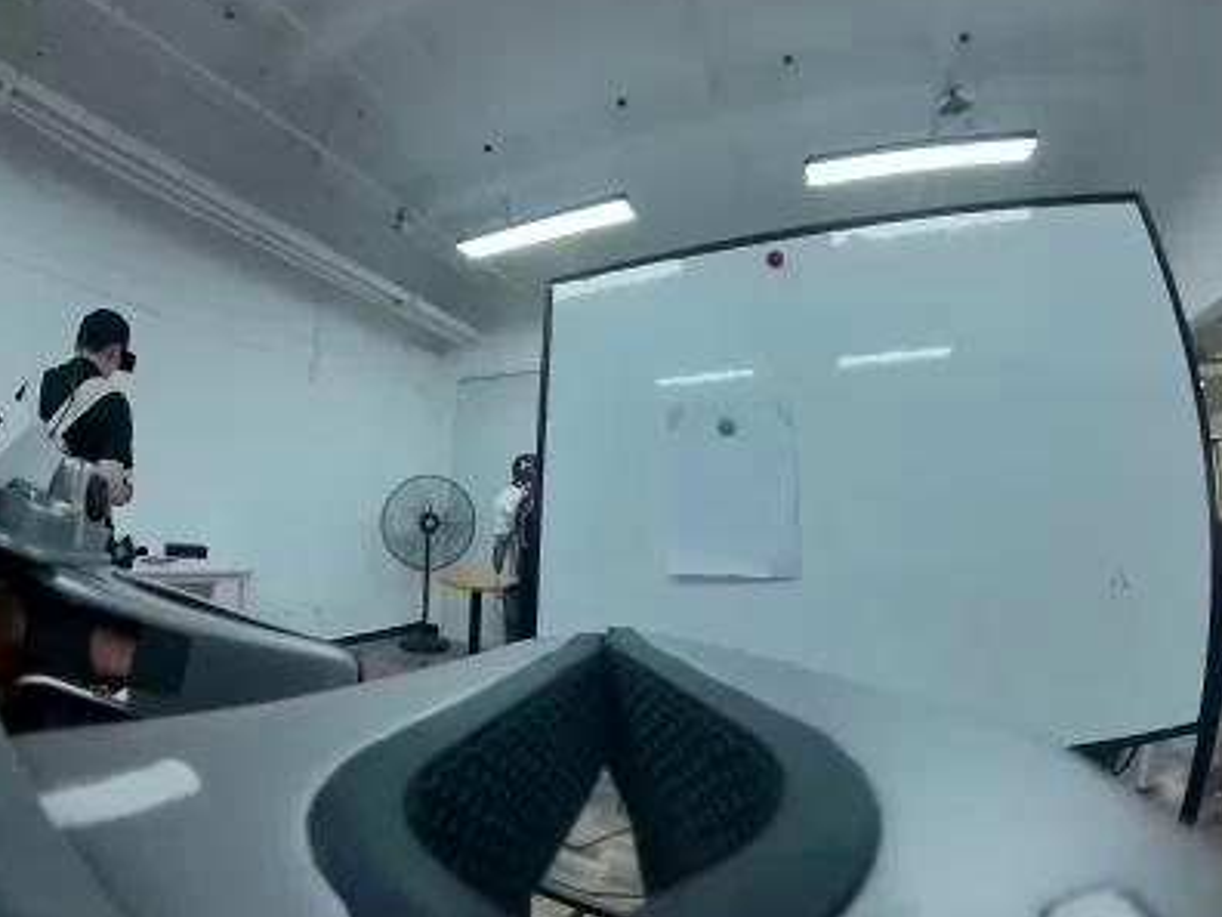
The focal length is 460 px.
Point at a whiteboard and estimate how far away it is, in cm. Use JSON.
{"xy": [979, 378], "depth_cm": 58.9}
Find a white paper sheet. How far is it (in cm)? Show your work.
Position in the image: (732, 449)
Endpoints: (731, 393), (731, 575)
Apparent size = 575 − 393 = 182 px
Real size ≈ 29.4 cm
Distance = focal length × real size / apparent size = 460 × 29.4 / 182 = 74.3 cm
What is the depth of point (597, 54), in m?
2.36
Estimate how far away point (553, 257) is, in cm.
388.1
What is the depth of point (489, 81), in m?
2.55
